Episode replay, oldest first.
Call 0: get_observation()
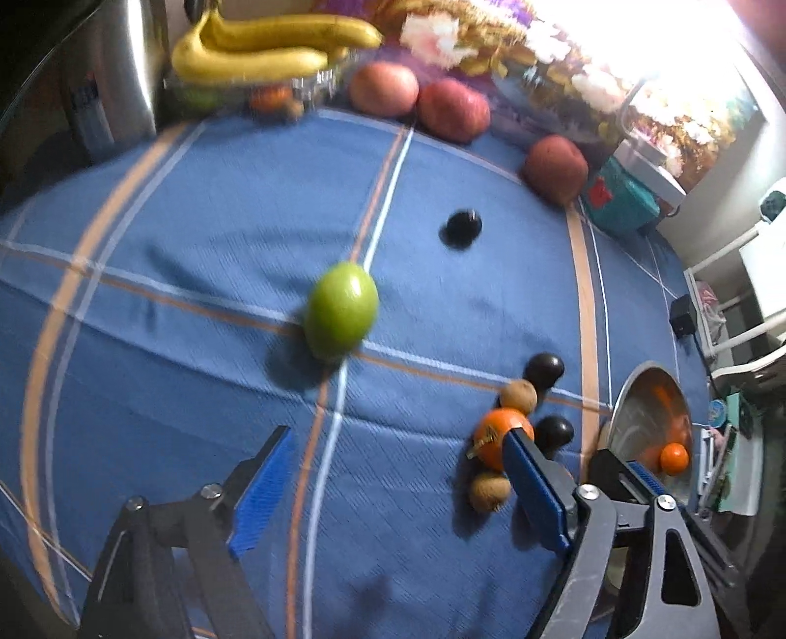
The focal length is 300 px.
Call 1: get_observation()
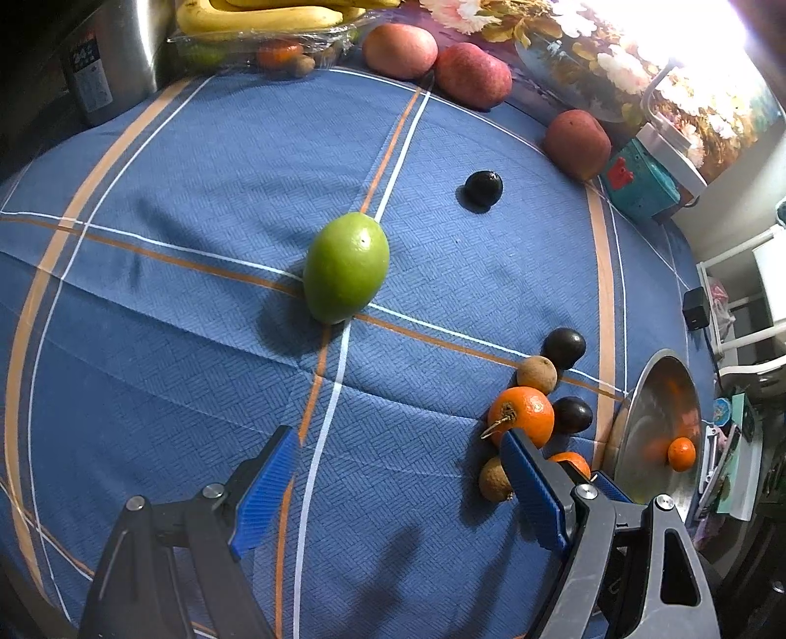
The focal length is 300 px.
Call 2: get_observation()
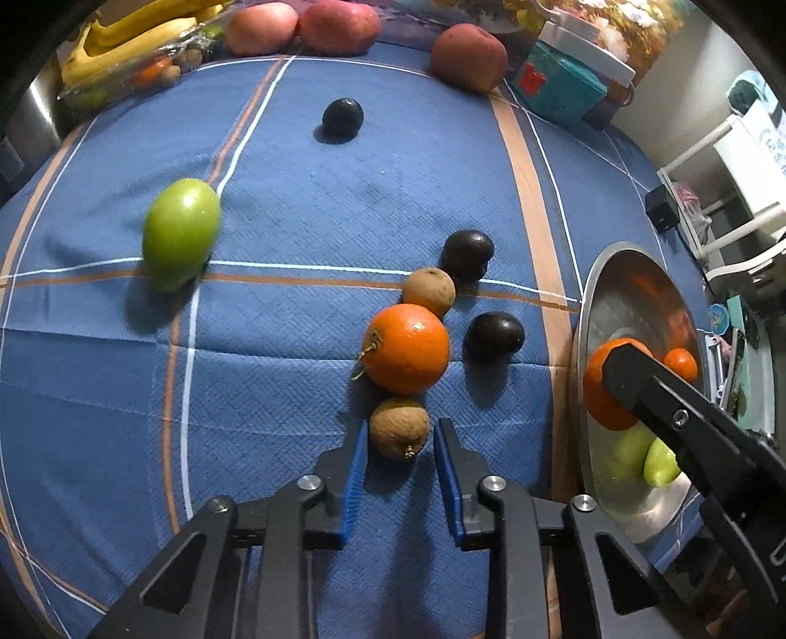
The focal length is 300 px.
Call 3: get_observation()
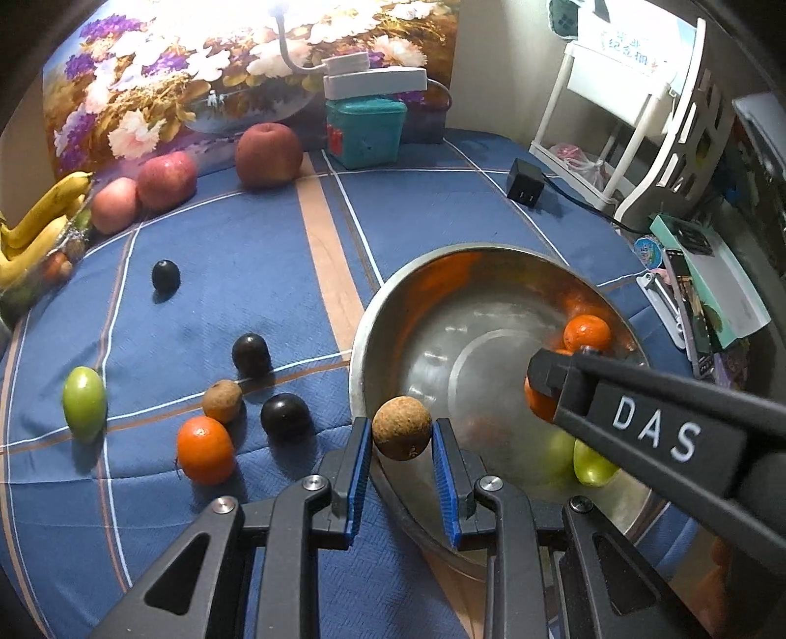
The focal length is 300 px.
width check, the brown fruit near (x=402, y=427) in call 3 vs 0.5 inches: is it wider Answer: yep
